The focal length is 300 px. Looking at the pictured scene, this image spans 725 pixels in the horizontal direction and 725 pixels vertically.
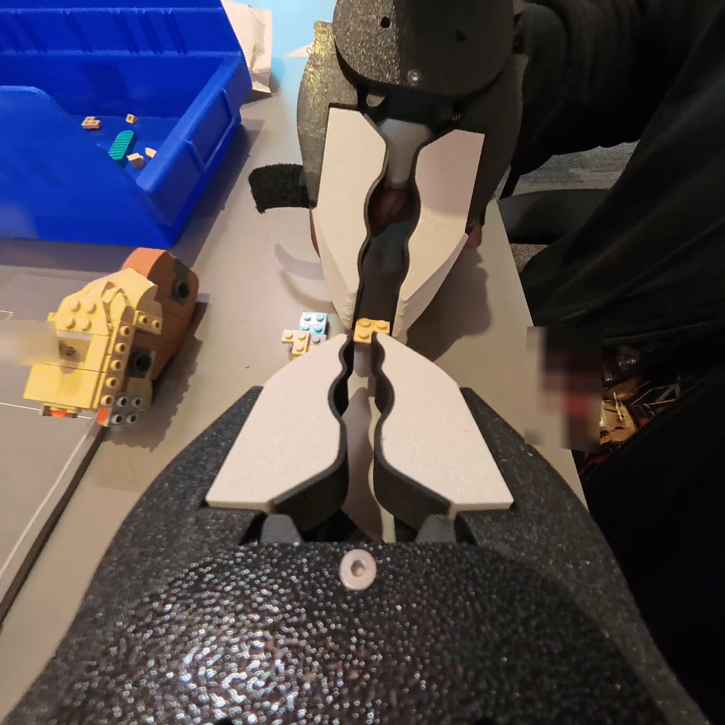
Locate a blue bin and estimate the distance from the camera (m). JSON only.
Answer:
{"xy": [188, 164], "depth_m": 0.220}

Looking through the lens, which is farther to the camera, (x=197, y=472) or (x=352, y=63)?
(x=352, y=63)

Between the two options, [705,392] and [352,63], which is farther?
[705,392]

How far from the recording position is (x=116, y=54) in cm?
28.2

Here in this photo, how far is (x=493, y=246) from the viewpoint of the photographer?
229mm

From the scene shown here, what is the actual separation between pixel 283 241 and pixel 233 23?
28.4 cm

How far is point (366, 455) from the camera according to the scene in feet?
0.527

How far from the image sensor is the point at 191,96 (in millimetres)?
303

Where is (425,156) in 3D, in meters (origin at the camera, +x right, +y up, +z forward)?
(0.027, 0.088, 0.130)

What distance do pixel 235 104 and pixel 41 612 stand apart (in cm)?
36.5

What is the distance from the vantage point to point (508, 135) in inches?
5.07

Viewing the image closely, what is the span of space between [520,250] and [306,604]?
0.456 metres

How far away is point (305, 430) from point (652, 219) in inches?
9.39

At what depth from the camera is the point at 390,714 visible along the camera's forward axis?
36mm

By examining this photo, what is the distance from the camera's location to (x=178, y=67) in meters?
0.285

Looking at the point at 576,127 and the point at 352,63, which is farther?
the point at 576,127

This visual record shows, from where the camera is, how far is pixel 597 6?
22.4 cm

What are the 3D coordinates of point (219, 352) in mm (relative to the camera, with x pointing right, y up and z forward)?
(-90, 6, 192)

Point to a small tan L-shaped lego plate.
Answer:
(370, 329)
